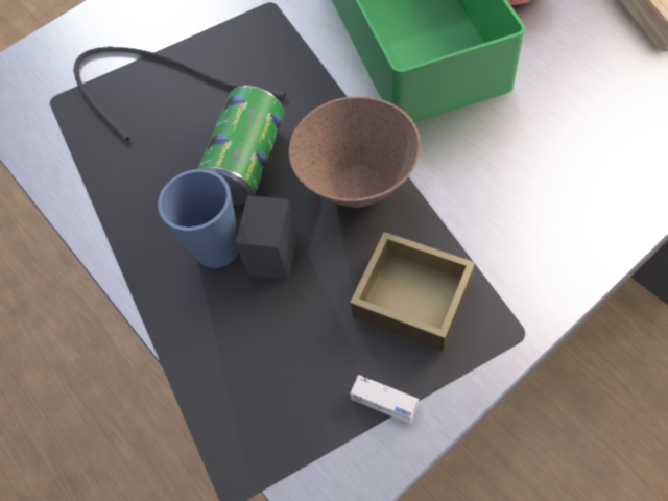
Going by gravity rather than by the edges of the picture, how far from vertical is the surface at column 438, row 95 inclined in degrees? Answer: 0
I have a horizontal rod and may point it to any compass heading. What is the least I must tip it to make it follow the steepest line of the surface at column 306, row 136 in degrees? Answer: 65
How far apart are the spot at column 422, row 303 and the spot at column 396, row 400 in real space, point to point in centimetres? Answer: 10.6
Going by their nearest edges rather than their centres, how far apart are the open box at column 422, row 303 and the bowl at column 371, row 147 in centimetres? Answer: 3.2
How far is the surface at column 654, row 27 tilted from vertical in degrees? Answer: 0
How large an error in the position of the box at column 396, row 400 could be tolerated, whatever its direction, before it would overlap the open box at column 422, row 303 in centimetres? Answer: 5.7
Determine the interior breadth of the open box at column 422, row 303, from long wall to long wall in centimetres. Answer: 7.1
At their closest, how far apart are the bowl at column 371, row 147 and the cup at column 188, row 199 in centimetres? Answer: 6.9
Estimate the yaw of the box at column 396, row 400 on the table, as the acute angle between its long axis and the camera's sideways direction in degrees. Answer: 24
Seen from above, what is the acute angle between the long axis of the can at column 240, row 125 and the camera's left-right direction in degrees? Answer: 76
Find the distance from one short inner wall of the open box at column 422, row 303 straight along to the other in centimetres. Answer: 8.2
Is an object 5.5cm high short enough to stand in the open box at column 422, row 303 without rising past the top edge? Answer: no
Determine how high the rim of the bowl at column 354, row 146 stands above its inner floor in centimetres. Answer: 6.8
